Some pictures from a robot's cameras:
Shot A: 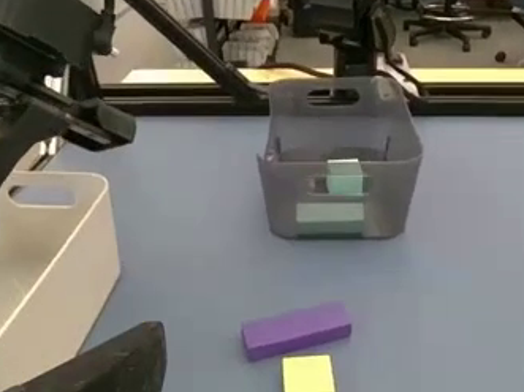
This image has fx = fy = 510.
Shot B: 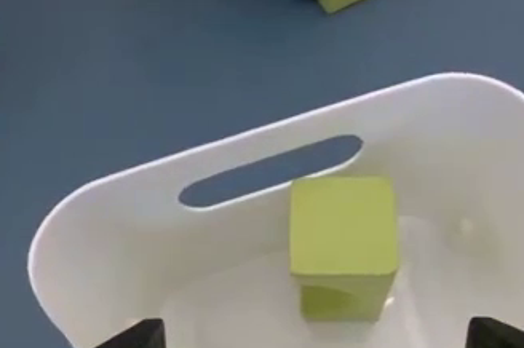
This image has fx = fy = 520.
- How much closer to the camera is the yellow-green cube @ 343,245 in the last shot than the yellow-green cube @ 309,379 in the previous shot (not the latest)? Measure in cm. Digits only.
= 17.8
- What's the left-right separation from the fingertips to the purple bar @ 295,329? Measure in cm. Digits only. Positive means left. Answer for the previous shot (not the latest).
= +1.3
